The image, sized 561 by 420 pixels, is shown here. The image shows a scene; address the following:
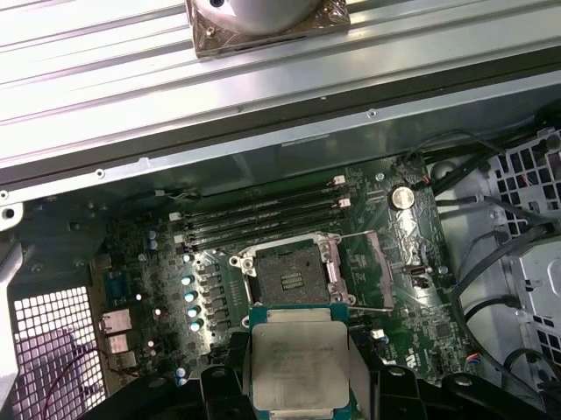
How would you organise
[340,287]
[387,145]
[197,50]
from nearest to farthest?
[387,145] → [340,287] → [197,50]

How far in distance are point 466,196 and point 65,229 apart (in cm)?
33.9

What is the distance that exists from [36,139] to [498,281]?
1.547ft

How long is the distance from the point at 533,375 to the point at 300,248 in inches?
9.69

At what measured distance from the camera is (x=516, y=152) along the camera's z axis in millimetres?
286

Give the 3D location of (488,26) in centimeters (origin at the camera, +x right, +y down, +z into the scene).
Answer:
(20.8, -18.6, 34.0)

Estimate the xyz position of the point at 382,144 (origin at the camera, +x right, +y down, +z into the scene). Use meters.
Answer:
(0.082, -0.055, 0.275)

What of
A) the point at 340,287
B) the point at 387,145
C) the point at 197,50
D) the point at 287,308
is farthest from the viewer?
the point at 197,50

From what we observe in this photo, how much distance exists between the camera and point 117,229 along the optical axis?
12.58 inches

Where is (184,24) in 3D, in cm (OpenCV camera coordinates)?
(-9.8, -19.7, 36.0)

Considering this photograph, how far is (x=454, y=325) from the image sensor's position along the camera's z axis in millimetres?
306

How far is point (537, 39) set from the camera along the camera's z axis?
0.337m

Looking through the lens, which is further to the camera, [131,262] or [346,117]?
[131,262]

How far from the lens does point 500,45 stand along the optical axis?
0.338m

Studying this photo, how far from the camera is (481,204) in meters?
0.327

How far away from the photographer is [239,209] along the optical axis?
0.317 m

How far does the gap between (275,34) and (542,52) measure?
0.795 ft

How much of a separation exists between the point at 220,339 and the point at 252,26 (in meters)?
0.296

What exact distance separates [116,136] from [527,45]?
417 mm

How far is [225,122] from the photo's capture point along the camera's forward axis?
0.172m

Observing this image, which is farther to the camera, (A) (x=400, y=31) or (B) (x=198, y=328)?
(A) (x=400, y=31)

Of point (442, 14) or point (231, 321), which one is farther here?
point (442, 14)

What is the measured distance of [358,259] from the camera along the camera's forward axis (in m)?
0.312
